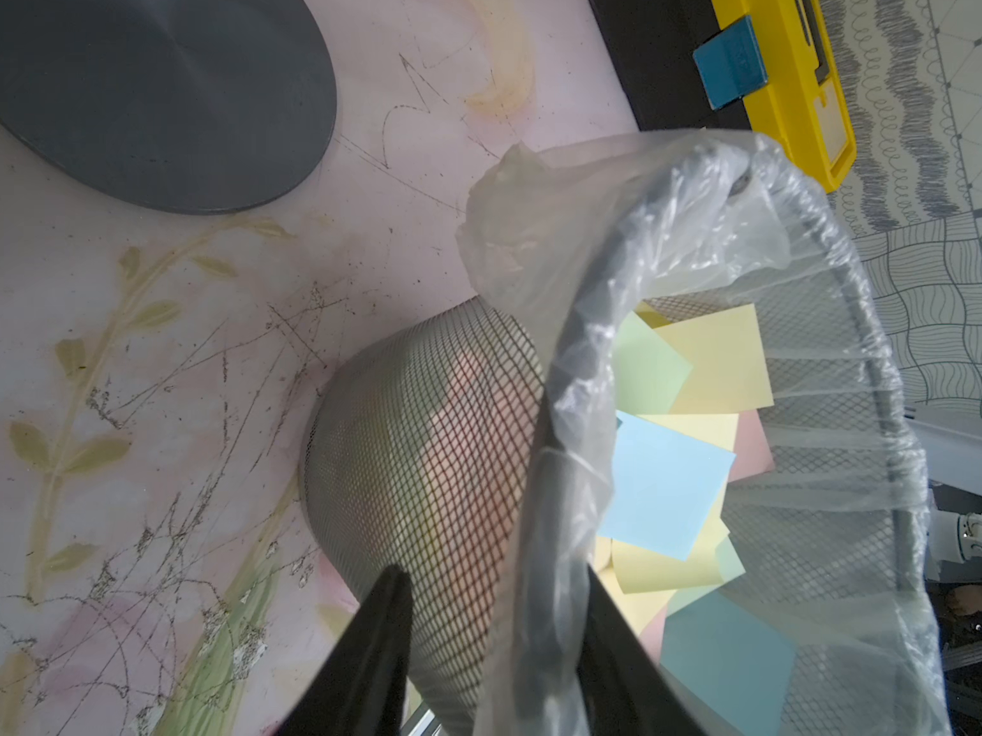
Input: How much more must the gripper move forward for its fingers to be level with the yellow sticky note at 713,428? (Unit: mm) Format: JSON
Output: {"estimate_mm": 111}
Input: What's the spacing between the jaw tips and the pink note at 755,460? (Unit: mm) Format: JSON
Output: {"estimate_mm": 197}
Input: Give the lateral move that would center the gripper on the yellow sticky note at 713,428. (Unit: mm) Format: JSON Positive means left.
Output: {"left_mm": -113}
